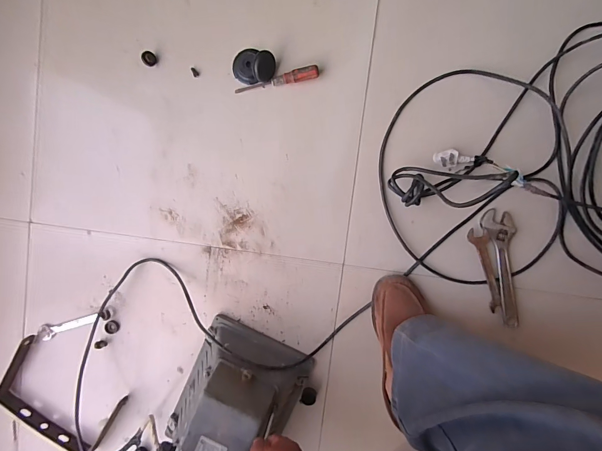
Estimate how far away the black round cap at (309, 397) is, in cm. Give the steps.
Opposite edges: (311, 387), (306, 405)
True size across the line of sight ~ 3.5 cm
Size in pixels = sqrt((311 - 306)**2 + (405 - 387)**2) = 19 px
Focal length ~ 330 px
Depth = focal length * true size / size in pixels = 330 * 3.5 / 19 = 60.8 cm
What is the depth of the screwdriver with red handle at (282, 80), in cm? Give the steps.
Opposite edges: (234, 91), (319, 70)
True size across the line of sight ~ 14.8 cm
Size in pixels = sqrt((319 - 234)**2 + (91 - 70)**2) = 88 px
Depth = focal length * true size / size in pixels = 330 * 14.8 / 88 = 55.5 cm
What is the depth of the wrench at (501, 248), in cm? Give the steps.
Opposite edges: (490, 208), (518, 324)
True size across the line of sight ~ 19.7 cm
Size in pixels = sqrt((518 - 490)**2 + (324 - 208)**2) = 119 px
Depth = focal length * true size / size in pixels = 330 * 19.7 / 119 = 54.6 cm
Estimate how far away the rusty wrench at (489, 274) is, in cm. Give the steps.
Opposite edges: (474, 229), (499, 307)
True size across the line of sight ~ 13.6 cm
Size in pixels = sqrt((499 - 474)**2 + (307 - 229)**2) = 82 px
Depth = focal length * true size / size in pixels = 330 * 13.6 / 82 = 54.7 cm
